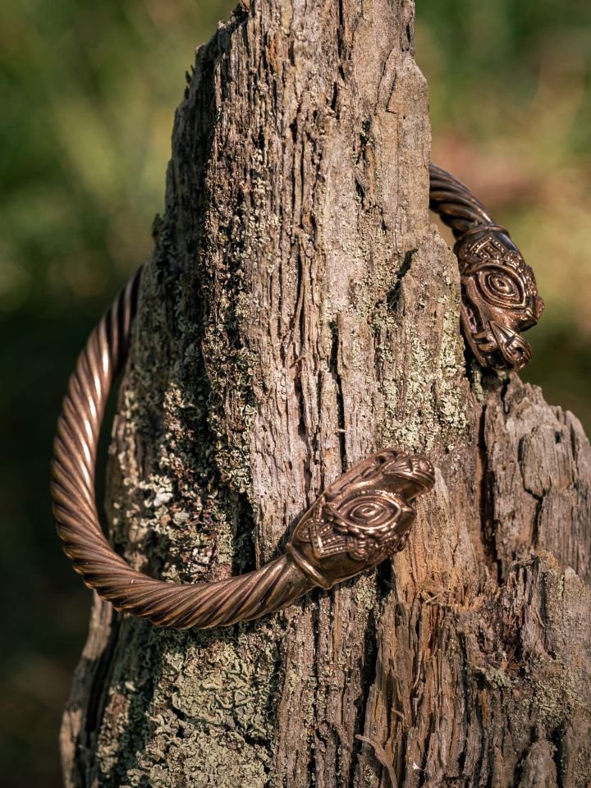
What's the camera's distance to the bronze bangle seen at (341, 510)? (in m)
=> Roughly 0.142 meters from the viewpoint.
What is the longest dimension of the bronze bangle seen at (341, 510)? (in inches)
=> Estimated 2.8 inches.
